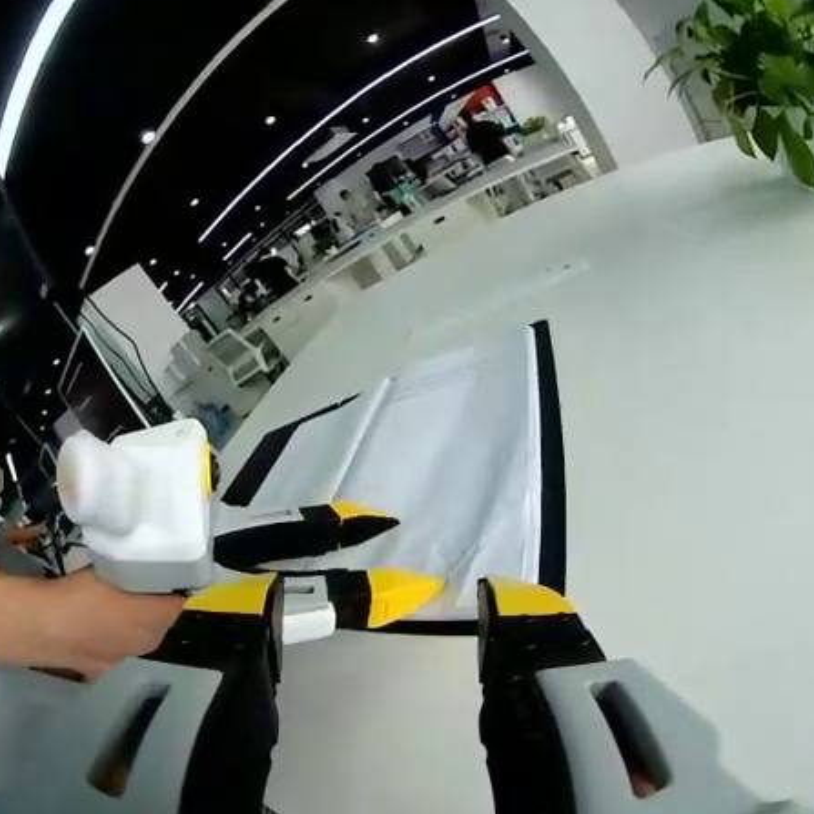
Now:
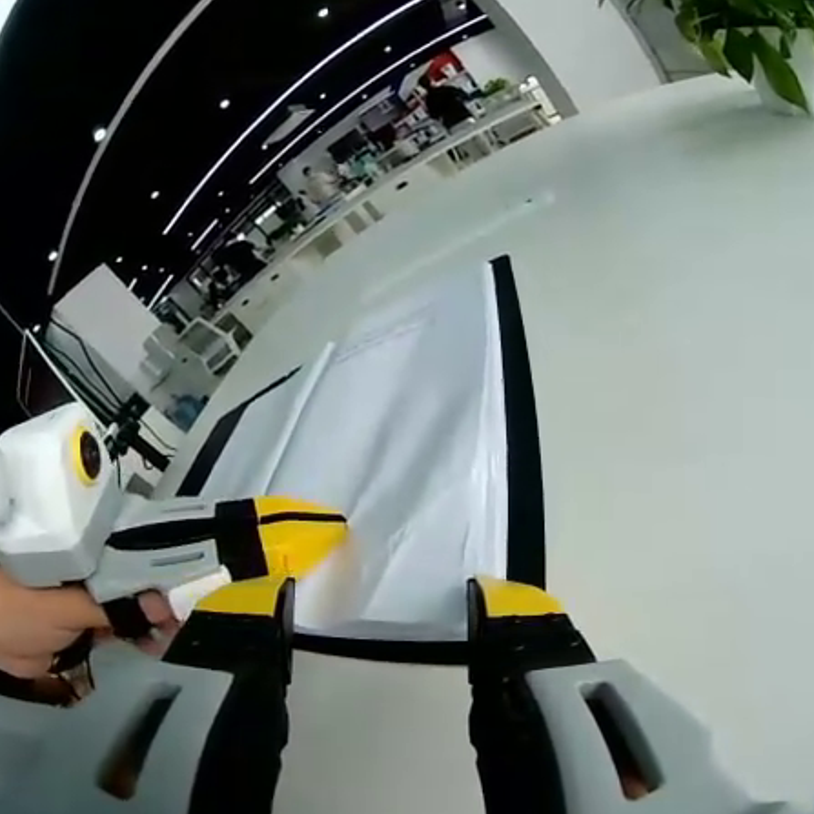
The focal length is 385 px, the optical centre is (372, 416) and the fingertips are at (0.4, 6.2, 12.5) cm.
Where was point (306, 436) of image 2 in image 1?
[370, 461]
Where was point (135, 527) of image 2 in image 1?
[229, 532]
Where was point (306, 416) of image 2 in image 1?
[367, 444]
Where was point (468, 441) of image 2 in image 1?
[513, 476]
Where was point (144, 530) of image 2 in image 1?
[239, 535]
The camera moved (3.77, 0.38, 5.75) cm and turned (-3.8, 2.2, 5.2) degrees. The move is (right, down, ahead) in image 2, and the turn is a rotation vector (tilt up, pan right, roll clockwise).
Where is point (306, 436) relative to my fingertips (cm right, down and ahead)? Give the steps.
Match in image 1: (370, 461)
Lens distortion: small
With the camera's turn undone = (370, 461) rotated by (3.8, -2.2, -5.2) degrees = (358, 436)
Disparity in x = 358 - 306 = 52 px
Pixels from centre = 358 - 372 = -14 px
Depth = (focal length * move right - pixels from centre * move ahead) / disparity = (385 * 3.77 - (-14) * 5.75) / 52 = (1451.45 - (-80.5)) / 52 = 1531.95 / 52 = 29.5 cm
Right of the camera = (x - centre x) * depth / focal length = (306 - 372) * 29.5 / 385 = -5.1 cm
Down from the camera = (y - centre y) * depth / focal length = (436 - 416) * 29.5 / 385 = 1.5 cm
Offset = (right, down, depth) - fingertips = (-5.1, 1.5, 29.5) - (0.4, 6.2, 12.5) = (-5.5, -4.7, 17.0) cm
Is that point where the fingertips would close? no
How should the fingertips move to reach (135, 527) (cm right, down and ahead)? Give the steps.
Match in image 1: (229, 532)
Lens distortion: too large to triangulate
Depth ≈ 16.5 cm
Right of the camera ≈ -12.2 cm
Down from the camera ≈ 5.7 cm
Offset = (right, down, depth) - fingertips = (-12.2, 5.7, 16.5) - (0.4, 6.2, 12.5) = (-12.6, -0.5, 4.0) cm
Is that point where the fingertips would close? no
